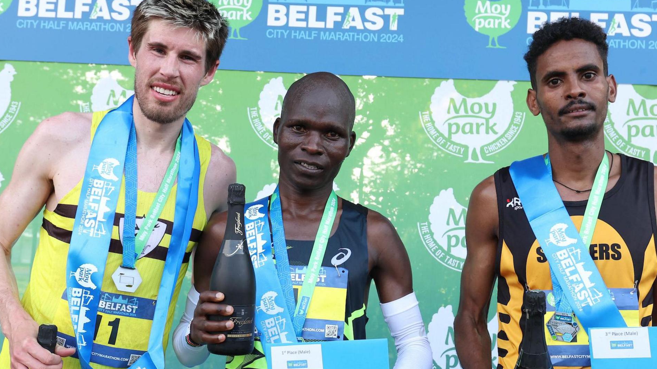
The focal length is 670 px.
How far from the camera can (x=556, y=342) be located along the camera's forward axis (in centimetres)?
202

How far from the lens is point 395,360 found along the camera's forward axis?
3.81m

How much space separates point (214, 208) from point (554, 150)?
1190 millimetres

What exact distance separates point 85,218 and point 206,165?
0.45m

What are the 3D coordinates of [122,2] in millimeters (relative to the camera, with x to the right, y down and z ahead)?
(-1248, -1101, 4112)

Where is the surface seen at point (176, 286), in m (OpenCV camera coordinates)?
(-0.53, 0.36, 2.32)

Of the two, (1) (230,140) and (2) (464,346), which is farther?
(1) (230,140)

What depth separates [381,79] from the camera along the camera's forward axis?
4031mm

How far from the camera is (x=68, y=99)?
13.4 feet

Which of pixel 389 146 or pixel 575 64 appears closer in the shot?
pixel 575 64

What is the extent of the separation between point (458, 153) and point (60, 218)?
2.43 meters

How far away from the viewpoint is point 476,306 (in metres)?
2.25

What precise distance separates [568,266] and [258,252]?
0.93m

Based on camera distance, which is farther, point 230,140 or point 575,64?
point 230,140

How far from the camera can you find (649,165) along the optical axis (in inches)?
88.0

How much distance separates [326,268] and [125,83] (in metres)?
2.57

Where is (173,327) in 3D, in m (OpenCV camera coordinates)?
(-1.00, 0.93, 4.31)

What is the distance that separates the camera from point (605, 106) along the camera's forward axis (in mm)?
2210

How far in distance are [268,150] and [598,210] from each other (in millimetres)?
2289

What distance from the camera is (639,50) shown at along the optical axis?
3.93 meters

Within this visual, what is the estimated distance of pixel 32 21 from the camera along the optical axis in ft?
13.5
